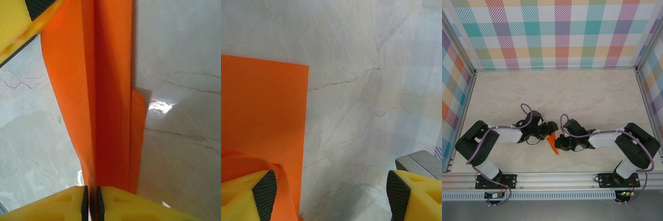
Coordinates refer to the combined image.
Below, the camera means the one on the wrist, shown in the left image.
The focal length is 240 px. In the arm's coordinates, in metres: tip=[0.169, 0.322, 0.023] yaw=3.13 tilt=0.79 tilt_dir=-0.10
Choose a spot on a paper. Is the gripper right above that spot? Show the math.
Paper: pixel (106, 83)
Going straight down, the gripper lands at: (92, 197)
Error right in the picture ≈ -0.003 m
Error up in the picture ≈ 0.044 m
Picture right, in the arm's axes = (cos(yaw), sin(yaw)) = (cos(3.13), sin(3.13)) = (-1.000, 0.012)
Picture up, in the arm's axes = (-sin(yaw), cos(yaw)) = (-0.012, -1.000)
Move = error right × picture right + error up × picture up = -0.003 × (-1.000, 0.012) + 0.044 × (-0.012, -1.000) = (0.002, -0.044) m
Target = tip + move = (0.169, 0.322) + (0.002, -0.044) = (0.171, 0.278) m
Length of the move = √(0.002² + (-0.044)²) = 0.044 m
Lined up (within 0.02 m)? 0.044 ≥ 0.02, so no
